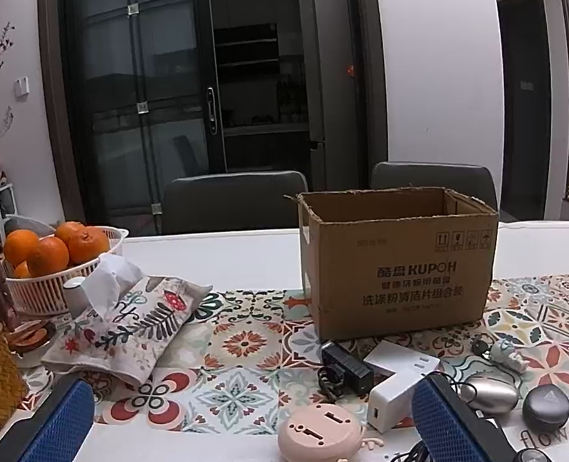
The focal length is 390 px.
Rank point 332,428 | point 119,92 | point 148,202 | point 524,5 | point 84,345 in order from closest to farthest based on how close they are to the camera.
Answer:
point 332,428 → point 84,345 → point 119,92 → point 148,202 → point 524,5

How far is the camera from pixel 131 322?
40.7 cm

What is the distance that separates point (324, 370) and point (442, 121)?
150.4 centimetres

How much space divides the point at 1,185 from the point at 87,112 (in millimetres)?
588

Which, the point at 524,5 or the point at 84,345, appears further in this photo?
the point at 524,5

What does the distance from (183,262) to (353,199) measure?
356 millimetres

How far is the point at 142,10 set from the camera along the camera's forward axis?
1.52 meters

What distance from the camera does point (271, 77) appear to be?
3.42 meters

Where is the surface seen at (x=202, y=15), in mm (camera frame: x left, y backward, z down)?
(349, -1529, -986)

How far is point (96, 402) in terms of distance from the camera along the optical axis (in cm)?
35.5

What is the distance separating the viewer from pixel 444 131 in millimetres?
1588

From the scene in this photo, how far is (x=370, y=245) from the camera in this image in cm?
40.6

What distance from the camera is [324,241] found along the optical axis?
0.40m

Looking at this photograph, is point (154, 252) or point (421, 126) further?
point (421, 126)

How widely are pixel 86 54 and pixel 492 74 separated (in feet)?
6.29

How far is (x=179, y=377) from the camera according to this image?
1.317ft

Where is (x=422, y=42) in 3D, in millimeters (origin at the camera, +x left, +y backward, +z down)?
(-605, -1461, -823)
